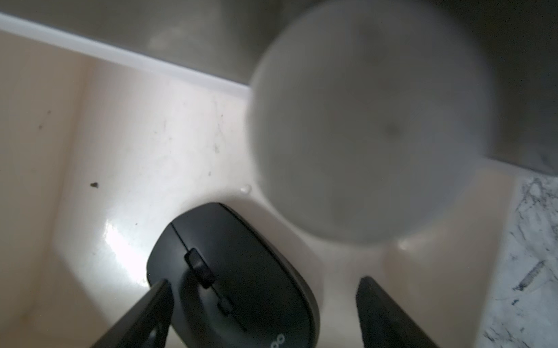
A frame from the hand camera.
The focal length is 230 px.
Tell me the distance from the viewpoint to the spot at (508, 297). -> Approx. 10.6 inches.
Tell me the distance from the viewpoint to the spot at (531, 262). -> Approx. 10.8 inches.
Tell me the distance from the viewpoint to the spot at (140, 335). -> Approx. 2.7 inches.
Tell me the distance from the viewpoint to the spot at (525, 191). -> Approx. 10.7 inches.
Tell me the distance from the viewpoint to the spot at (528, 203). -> Approx. 10.7 inches.
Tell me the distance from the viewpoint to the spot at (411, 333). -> Approx. 2.8 inches.
